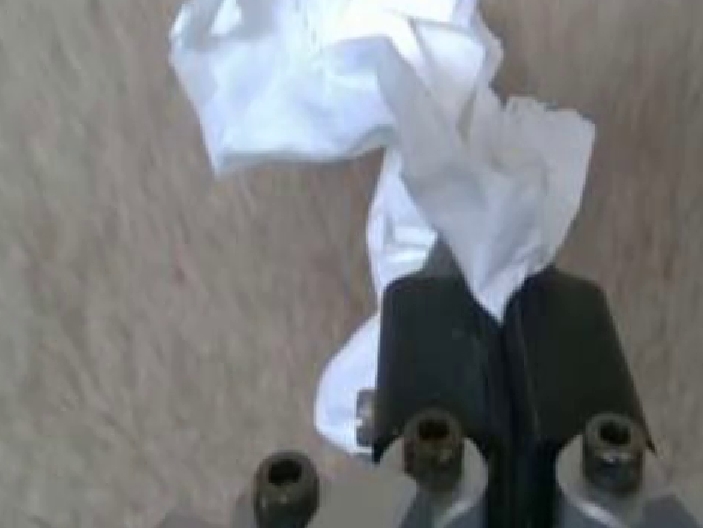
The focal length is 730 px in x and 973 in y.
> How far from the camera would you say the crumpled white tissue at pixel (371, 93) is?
13.2 centimetres
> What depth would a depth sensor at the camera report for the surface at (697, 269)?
14.2 centimetres
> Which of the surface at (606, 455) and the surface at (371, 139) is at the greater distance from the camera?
the surface at (371, 139)
